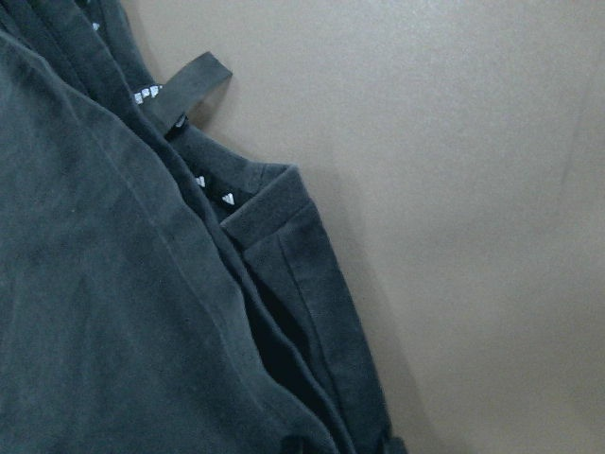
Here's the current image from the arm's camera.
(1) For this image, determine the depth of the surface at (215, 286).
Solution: 171 mm
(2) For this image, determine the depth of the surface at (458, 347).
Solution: 152 mm
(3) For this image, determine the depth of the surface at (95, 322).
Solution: 193 mm
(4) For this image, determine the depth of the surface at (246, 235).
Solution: 169 mm
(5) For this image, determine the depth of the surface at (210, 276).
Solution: 173 mm
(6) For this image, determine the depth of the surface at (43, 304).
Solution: 205 mm
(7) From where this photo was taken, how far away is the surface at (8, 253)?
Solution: 214 mm
